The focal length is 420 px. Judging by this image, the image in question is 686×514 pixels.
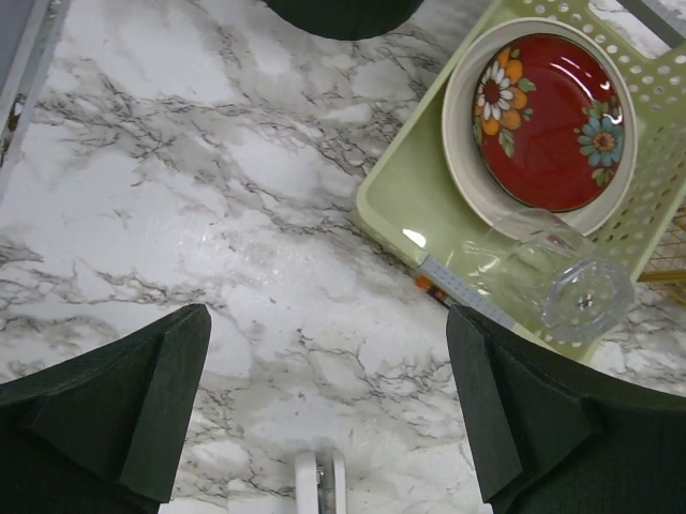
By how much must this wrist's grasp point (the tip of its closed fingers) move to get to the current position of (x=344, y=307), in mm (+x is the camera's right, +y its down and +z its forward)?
(5, 20, 210)

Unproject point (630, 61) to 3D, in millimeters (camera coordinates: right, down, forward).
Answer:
(260, -184, 380)

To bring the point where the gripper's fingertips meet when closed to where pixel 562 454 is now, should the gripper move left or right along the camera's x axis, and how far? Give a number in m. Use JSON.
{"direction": "right", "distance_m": 0.043}

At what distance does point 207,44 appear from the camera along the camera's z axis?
356mm

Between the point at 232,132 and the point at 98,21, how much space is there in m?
0.140

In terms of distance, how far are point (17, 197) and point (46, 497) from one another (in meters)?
0.337

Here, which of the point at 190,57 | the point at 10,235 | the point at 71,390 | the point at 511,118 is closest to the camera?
the point at 71,390

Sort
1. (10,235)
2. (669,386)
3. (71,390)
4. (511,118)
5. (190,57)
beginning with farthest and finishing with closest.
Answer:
(669,386), (511,118), (190,57), (10,235), (71,390)

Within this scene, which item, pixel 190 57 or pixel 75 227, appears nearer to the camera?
pixel 75 227

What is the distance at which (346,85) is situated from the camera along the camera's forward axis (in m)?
0.375

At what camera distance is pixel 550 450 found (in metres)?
0.075

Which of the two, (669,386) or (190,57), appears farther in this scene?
(669,386)

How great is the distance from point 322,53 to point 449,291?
0.241 m

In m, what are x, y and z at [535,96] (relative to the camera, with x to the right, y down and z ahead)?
(0.173, -0.152, 0.382)

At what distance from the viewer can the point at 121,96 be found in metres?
0.341

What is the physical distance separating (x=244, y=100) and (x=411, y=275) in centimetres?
20.9

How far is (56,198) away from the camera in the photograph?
1.072 ft

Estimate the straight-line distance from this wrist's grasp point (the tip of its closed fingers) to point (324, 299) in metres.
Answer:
0.209

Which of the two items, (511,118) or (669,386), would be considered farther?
(669,386)

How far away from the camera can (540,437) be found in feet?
0.259

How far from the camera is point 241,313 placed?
344 mm

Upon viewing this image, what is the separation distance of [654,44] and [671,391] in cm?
35.5

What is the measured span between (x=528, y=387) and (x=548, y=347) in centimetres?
24.5

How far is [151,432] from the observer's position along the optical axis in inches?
4.05

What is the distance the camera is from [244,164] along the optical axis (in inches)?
13.94

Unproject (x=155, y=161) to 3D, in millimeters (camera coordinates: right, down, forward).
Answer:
(-156, -83, 342)

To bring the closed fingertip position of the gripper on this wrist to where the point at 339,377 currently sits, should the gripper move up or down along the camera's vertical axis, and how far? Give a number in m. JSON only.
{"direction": "down", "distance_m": 0.078}
